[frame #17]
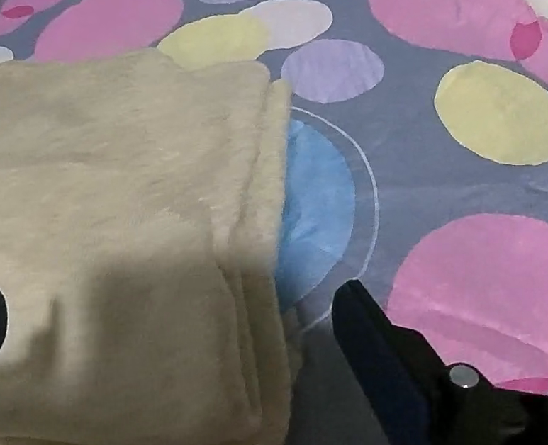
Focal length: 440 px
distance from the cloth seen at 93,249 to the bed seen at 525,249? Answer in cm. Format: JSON {"answer_cm": 19.9}
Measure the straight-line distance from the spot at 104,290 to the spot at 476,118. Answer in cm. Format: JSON {"answer_cm": 23.3}
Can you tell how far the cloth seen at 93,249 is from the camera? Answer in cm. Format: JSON {"answer_cm": 17.0}
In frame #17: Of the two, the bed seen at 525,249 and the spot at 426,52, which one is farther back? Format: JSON {"answer": "spot at 426,52"}
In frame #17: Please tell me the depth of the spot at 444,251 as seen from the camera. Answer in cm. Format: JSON {"answer_cm": 19.2}
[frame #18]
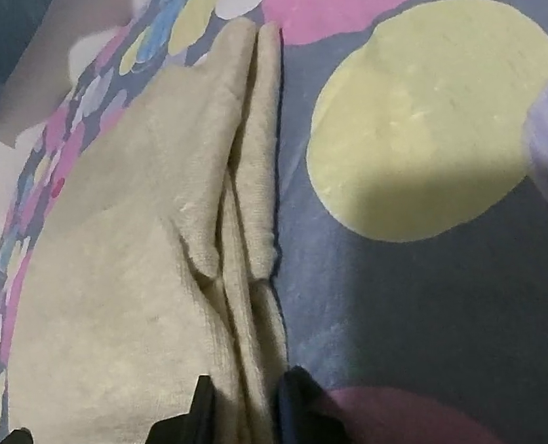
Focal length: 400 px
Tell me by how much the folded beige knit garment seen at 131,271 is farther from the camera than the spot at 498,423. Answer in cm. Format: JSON {"answer_cm": 10.5}
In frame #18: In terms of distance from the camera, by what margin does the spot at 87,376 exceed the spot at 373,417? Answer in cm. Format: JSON {"answer_cm": 7.4}
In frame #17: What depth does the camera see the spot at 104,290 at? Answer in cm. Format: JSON {"answer_cm": 15.8}
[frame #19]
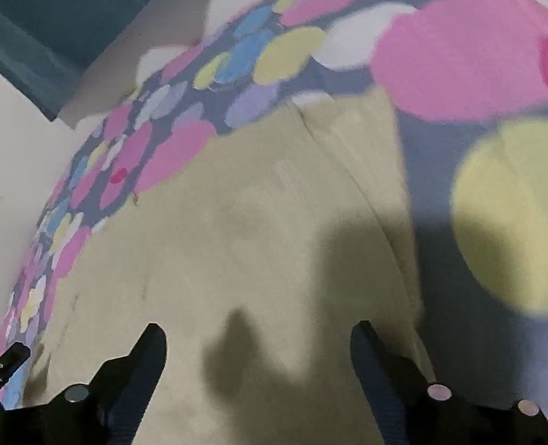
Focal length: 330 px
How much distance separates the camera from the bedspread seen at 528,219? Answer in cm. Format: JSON {"answer_cm": 11.4}
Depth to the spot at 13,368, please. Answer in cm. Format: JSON {"answer_cm": 25.3}
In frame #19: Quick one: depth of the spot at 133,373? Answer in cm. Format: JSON {"answer_cm": 8.3}
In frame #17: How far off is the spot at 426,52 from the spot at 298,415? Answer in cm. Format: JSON {"answer_cm": 26.5}
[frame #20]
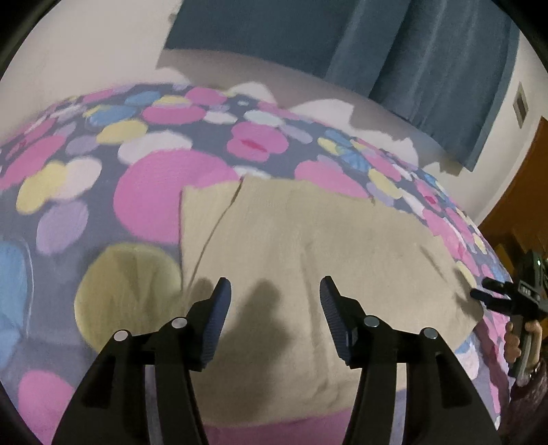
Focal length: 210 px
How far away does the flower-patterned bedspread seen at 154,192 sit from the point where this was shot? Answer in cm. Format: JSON {"answer_cm": 20.6}
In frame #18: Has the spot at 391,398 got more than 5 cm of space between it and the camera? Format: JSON {"answer": true}
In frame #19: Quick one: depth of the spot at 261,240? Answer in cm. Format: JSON {"answer_cm": 20.5}
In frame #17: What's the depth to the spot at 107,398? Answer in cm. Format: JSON {"answer_cm": 13.4}
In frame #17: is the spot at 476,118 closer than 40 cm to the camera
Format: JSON {"answer": true}
